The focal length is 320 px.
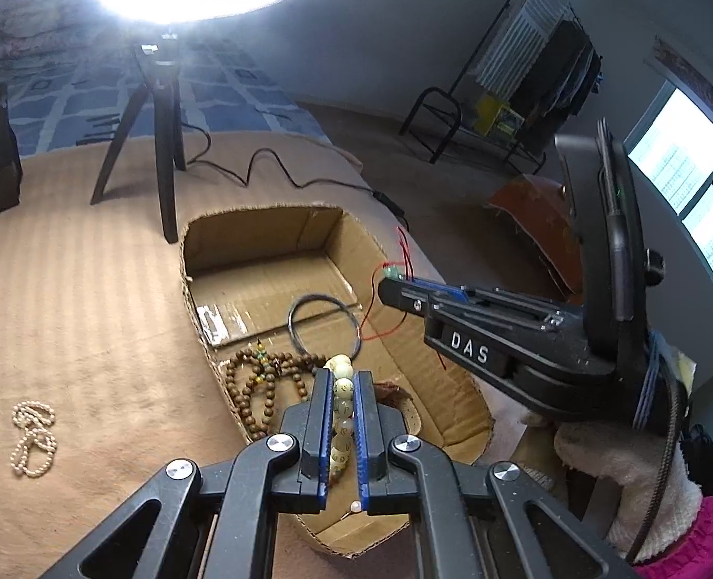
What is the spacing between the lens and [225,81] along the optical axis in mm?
638

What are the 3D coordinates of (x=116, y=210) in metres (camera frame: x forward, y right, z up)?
(0.273, -0.258, 0.088)

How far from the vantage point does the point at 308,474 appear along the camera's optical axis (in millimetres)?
70

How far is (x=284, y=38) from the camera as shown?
3.913 ft

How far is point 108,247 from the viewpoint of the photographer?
24.4 cm

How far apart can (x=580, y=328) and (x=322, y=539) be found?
0.653ft

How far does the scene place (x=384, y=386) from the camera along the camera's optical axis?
0.819 feet

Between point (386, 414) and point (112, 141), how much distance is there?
0.345 metres

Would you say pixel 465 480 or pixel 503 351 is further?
pixel 503 351

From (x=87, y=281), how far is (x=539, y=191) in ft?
5.381

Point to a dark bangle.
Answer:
(322,326)

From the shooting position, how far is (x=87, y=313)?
0.653 feet

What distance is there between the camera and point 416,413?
24.9cm

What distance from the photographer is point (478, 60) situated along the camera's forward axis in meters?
1.342

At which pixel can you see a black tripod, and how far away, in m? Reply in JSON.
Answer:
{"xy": [161, 123], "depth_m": 0.227}

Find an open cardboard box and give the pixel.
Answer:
(193, 281)

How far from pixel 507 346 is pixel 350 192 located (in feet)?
1.363

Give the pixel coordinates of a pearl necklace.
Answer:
[33,439]

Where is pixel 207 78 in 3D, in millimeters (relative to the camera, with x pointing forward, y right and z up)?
(622, -363, 533)

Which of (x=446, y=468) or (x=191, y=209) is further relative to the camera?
(x=191, y=209)

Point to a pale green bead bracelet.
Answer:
[342,403]

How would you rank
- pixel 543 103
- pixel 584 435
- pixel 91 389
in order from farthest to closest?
pixel 543 103, pixel 91 389, pixel 584 435
